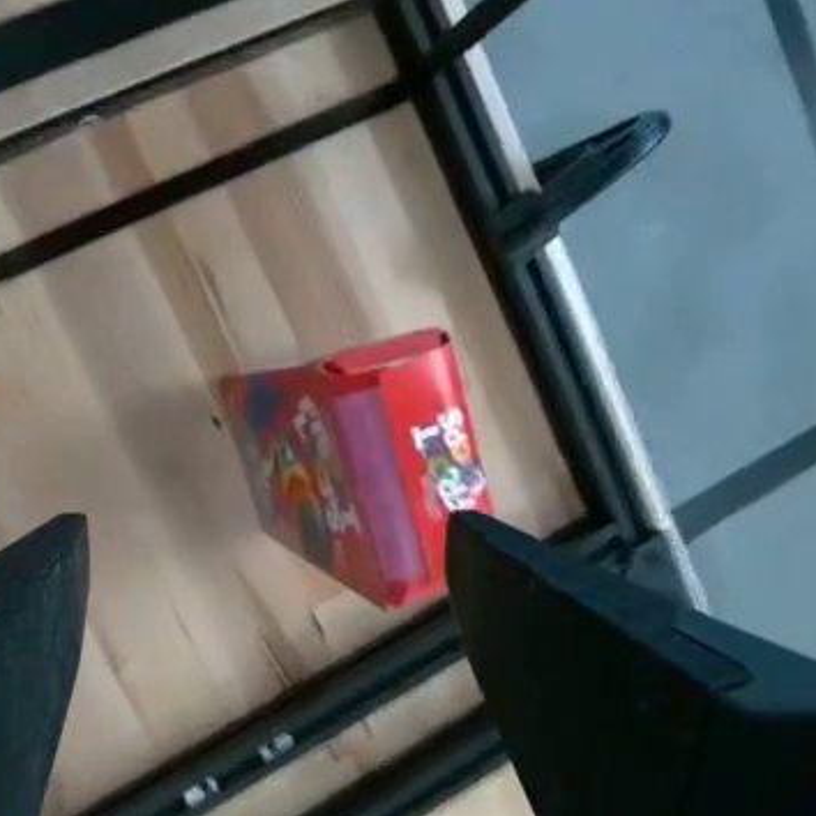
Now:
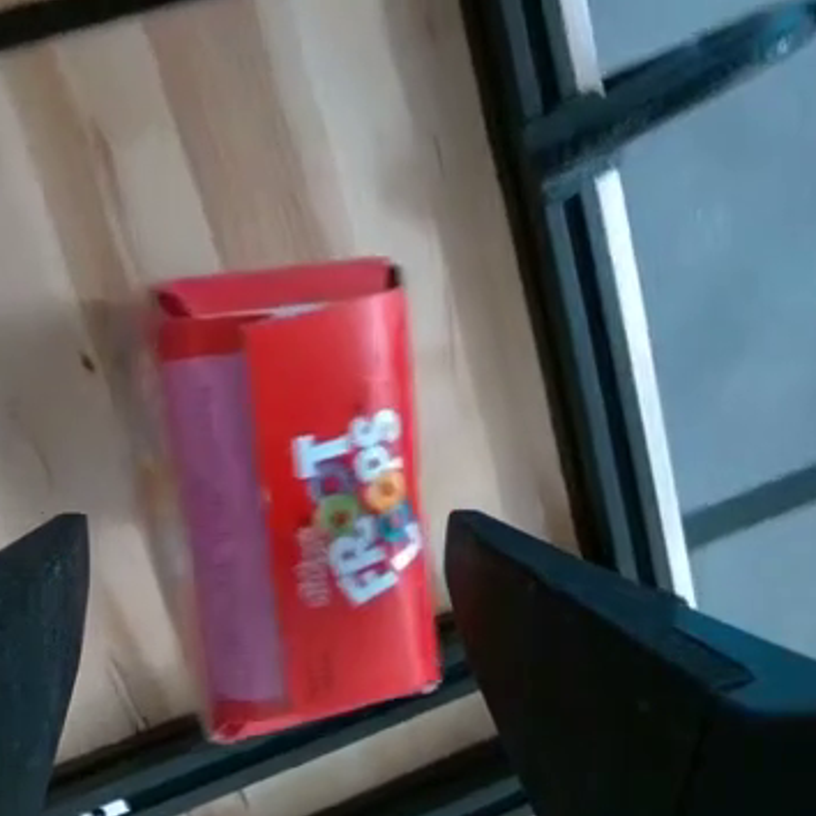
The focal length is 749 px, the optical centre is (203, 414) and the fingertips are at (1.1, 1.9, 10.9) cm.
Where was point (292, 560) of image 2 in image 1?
[419, 495]
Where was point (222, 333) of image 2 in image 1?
[363, 378]
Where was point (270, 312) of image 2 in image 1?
[386, 364]
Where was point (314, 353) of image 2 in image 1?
[413, 382]
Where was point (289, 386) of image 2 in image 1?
[404, 401]
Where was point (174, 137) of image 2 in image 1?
[255, 262]
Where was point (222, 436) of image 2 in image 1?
[373, 434]
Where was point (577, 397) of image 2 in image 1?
[561, 397]
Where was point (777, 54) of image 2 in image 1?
[646, 150]
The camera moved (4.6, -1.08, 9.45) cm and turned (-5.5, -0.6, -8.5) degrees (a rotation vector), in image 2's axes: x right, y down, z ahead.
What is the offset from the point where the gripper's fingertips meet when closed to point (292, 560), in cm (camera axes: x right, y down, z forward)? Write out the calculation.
In image 1: (419, 495)
Lens distortion: small
Without the rotation = (419, 495) rotated by (5.5, 0.6, 8.5) degrees = (417, 455)
Parallax in x = 417 − 292 = 125 px
Pixels from centre = 417 − 203 = 214 px
Depth = (focal length × move right − pixels from centre × move ahead) ÷ parallax = (749 × 4.6 − 214 × 9.45) ÷ 125 = (3445.4 − 2022.3) ÷ 125 = 1423.1 ÷ 125 = 11.4 cm
Right of the camera = (x − centre x) × depth ÷ focal length = (292 − 203) × 11.4 ÷ 749 = 1.4 cm
Down from the camera = (y − centre y) × depth ÷ focal length = (560 − 414) × 11.4 ÷ 749 = 2.2 cm
Offset = (right, down, depth) − fingertips = (1.4, 2.2, 11.4) − (1.1, 1.9, 10.9) = (0.3, 0.3, 0.5) cm
Would closing now pinch that exact spot? yes
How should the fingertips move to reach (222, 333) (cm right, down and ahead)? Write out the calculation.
In image 1: (363, 378)
Lens distortion: small
Without the rotation = (363, 378) rotated by (5.5, 0.6, 8.5) degrees = (381, 330)
Parallax in x = 381 − 222 = 159 px
Pixels from centre = 381 − 203 = 178 px
Depth = (focal length × move right − pixels from centre × move ahead) ÷ parallax = (749 × 4.6 − 178 × 9.45) ÷ 159 = (3445.4 − 1682.1) ÷ 159 = 1763.3 ÷ 159 = 11.1 cm
Right of the camera = (x − centre x) × depth ÷ focal length = (222 − 203) × 11.1 ÷ 749 = 0.3 cm
Down from the camera = (y − centre y) × depth ÷ focal length = (333 − 414) × 11.1 ÷ 749 = -1.2 cm
Offset = (right, down, depth) − fingertips = (0.3, -1.2, 11.1) − (1.1, 1.9, 10.9) = (-0.8, -3.1, 0.2) cm
Would closing now pinch that exact spot? no
